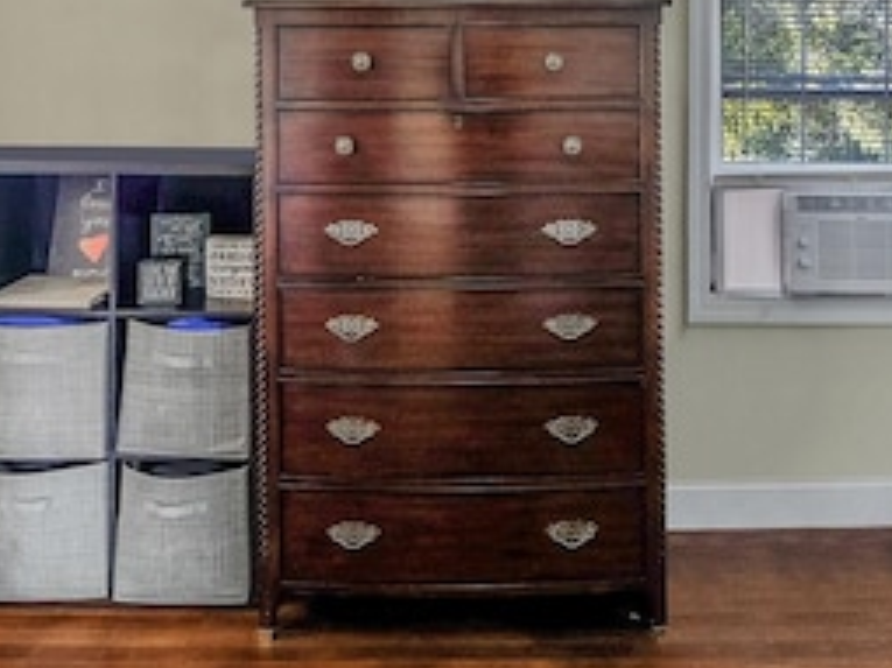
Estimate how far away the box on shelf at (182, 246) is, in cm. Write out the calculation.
Opposite edges: (191, 212), (191, 290)
True size: about 20.3 cm
Size in the image = 290 - 212 = 78 px
Focal length: about 1310 px
Distance = focal length * true size / size in the image = 1310 * 20.3 / 78 = 340.9 cm
